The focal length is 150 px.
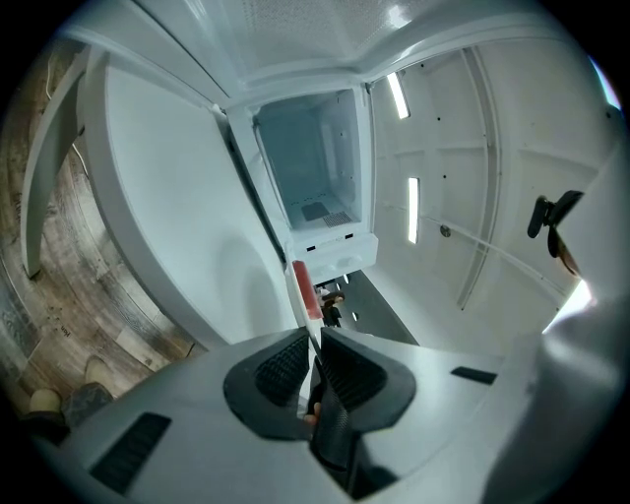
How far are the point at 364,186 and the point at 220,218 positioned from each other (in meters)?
0.278

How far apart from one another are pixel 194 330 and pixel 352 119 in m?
0.353

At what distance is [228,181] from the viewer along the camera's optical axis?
7.20 inches

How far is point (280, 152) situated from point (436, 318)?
3.495 meters

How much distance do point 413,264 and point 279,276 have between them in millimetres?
4146

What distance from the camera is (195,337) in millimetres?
78

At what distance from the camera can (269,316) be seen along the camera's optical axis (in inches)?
7.29

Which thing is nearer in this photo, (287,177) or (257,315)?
(257,315)

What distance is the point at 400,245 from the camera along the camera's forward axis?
3.893 metres

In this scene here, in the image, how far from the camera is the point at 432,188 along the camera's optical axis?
2476 millimetres

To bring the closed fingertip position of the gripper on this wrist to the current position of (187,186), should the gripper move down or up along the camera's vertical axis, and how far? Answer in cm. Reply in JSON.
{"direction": "up", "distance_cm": 10.8}

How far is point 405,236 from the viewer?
362.4cm

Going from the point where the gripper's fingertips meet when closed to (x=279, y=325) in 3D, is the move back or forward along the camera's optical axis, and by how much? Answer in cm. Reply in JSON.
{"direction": "forward", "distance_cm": 9.7}

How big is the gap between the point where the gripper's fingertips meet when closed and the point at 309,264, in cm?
25.9

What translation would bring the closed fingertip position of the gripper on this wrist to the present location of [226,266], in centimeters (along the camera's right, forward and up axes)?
(-8.7, 1.5, 4.3)

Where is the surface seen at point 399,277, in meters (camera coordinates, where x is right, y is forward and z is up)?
(2.182, 3.452, -0.574)

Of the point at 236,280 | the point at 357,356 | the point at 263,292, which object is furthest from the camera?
the point at 263,292

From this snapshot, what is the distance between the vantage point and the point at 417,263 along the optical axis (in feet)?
11.022

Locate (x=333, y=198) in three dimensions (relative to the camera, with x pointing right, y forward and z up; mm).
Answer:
(67, 479, 190)

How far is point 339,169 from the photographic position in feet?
1.372

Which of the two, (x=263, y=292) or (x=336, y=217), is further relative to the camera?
(x=336, y=217)

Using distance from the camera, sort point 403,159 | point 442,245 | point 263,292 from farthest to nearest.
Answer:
1. point 403,159
2. point 442,245
3. point 263,292

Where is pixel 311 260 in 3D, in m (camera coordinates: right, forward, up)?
(-0.005, 0.366, -0.014)

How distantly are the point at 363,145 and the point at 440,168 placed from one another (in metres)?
3.357

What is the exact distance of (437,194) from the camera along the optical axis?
2.402 meters

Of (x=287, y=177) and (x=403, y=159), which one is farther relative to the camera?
(x=403, y=159)

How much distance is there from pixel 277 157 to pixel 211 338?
1.645 feet
